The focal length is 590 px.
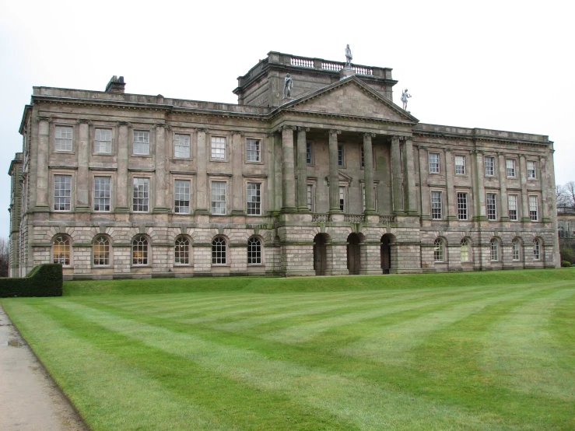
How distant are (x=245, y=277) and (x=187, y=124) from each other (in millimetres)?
13114

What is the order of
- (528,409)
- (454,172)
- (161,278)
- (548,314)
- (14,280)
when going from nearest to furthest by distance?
(528,409), (548,314), (14,280), (161,278), (454,172)

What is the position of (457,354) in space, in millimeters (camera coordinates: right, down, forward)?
(3645, 2985, 12672)

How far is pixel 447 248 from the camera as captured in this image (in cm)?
5644

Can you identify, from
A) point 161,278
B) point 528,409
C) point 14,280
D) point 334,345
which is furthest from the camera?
point 161,278

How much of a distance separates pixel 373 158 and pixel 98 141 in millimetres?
23965

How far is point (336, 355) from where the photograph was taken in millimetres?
12898

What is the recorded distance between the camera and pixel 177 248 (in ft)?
152

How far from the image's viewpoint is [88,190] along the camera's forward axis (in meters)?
43.7

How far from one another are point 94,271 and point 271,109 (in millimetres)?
19189

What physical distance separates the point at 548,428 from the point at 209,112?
42.1 meters

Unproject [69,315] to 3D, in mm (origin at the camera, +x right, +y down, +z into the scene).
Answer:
(-8319, 3818, 22516)

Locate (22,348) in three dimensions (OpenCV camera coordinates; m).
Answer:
(-7.06, 3.56, 15.73)

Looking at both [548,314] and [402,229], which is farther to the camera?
[402,229]

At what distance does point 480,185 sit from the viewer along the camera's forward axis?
58.6m

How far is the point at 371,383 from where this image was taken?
10406 millimetres

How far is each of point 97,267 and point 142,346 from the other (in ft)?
101

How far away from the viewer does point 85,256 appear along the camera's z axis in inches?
1694

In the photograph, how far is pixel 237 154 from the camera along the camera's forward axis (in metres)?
48.5

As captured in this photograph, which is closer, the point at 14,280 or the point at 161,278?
the point at 14,280

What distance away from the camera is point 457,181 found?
58031 mm

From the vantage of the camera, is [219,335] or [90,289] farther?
[90,289]

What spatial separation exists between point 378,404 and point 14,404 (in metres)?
6.15
